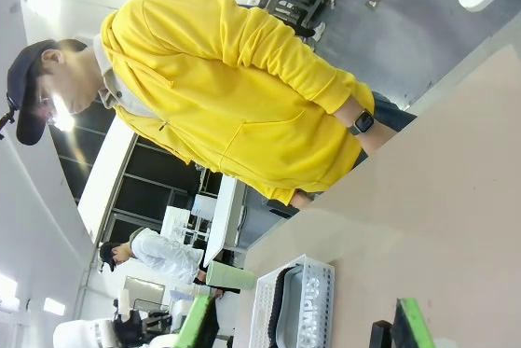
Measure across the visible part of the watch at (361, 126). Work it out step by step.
Real size ≈ 5.8 cm
Endpoints: (354, 135), (371, 114)
Size in pixels = sqrt((371 - 354)^2 + (135 - 114)^2) = 27 px
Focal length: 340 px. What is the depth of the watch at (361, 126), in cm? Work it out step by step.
Distance from the camera = focal length * real size / size in pixels = 340 * 5.8 / 27 = 73.0 cm
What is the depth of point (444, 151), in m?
0.457
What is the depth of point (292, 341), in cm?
60.9
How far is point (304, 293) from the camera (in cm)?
61.4
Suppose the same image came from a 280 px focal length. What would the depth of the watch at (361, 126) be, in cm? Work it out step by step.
Distance from the camera = focal length * real size / size in pixels = 280 * 5.8 / 27 = 60.1 cm
